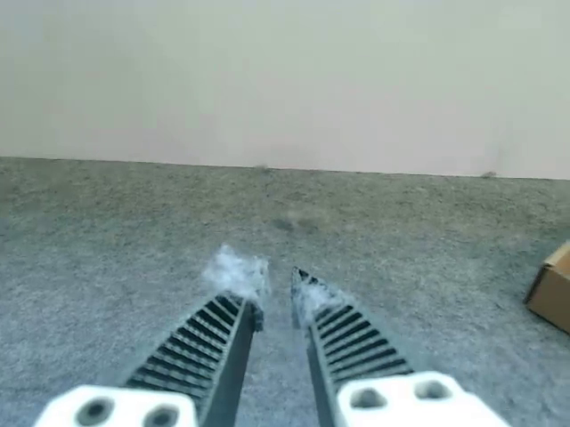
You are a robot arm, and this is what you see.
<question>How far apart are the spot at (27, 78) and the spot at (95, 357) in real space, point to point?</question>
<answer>0.317 m</answer>
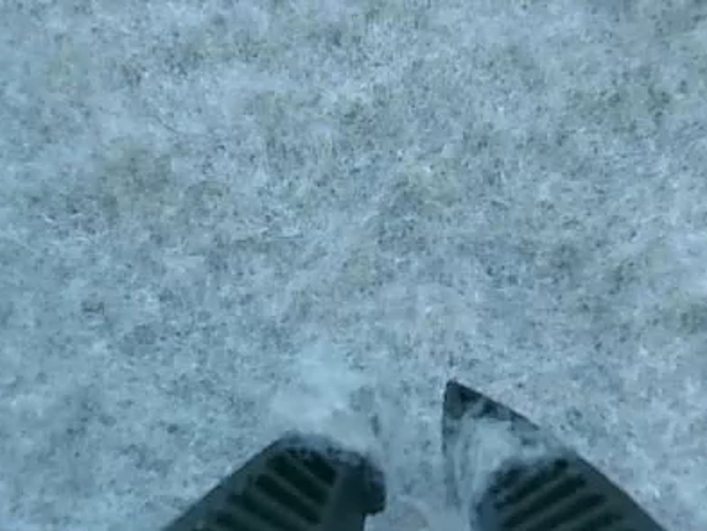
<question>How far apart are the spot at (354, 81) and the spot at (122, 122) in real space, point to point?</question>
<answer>0.042 m</answer>
